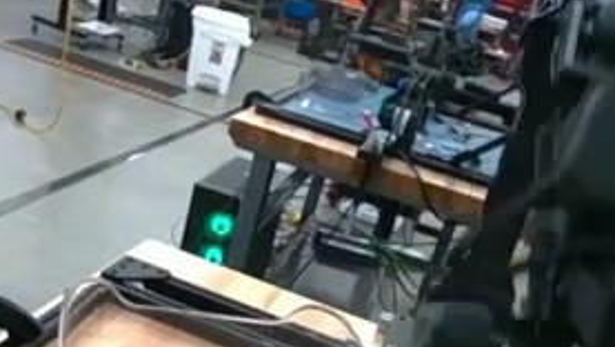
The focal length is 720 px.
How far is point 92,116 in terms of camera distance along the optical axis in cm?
441.9

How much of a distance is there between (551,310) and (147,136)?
4.145 m

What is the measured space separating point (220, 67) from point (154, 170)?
177.2 centimetres

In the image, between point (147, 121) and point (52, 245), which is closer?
point (52, 245)

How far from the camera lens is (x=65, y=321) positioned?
25.98 inches

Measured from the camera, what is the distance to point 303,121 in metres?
1.938

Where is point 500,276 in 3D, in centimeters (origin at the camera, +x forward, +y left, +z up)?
(65.6, -17.6, -9.5)

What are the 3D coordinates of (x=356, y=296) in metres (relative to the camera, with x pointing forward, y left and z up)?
(2.609, -0.177, -0.453)

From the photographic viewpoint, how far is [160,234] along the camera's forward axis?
10.308 ft

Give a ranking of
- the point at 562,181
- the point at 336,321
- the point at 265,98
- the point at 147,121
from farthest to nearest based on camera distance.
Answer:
the point at 147,121 → the point at 265,98 → the point at 336,321 → the point at 562,181

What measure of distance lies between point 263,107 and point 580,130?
164.5 centimetres

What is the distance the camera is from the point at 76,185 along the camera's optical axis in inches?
133.92

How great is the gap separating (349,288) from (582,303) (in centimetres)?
231.0

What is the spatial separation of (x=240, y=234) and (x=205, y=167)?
2.086 meters

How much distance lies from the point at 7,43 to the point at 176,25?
128.5cm

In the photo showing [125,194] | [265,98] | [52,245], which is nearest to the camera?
[265,98]

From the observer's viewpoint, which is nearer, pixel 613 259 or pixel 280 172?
pixel 613 259

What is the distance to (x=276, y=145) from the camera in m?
1.802

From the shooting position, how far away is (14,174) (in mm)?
3315

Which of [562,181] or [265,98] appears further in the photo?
[265,98]

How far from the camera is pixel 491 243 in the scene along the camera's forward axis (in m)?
0.655

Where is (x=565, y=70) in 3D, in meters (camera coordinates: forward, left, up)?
(0.396, -0.136, 0.054)

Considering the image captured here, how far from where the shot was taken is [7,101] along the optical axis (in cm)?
430.3
